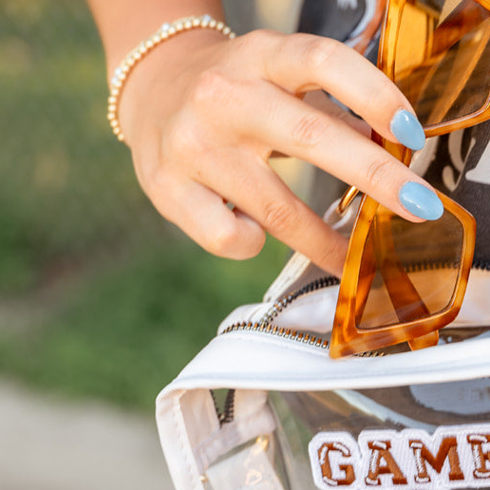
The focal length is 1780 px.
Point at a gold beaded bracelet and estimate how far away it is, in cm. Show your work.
Position in the image: (149, 48)
Endpoints: (108, 102), (213, 16)
Apparent size = sqrt((213 - 108)**2 + (102 - 16)**2) = 136 px
True size ~ 5.8 cm
Distance from the camera = focal length * true size / apparent size = 1780 * 5.8 / 136 = 75.9 cm
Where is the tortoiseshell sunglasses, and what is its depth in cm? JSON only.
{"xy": [442, 99], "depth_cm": 62.0}
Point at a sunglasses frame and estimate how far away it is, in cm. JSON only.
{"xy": [369, 208], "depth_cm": 61.7}
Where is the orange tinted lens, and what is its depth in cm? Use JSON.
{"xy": [445, 51], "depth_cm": 61.7}
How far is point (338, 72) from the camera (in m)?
0.600
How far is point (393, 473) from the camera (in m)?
0.634
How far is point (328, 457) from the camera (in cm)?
64.1
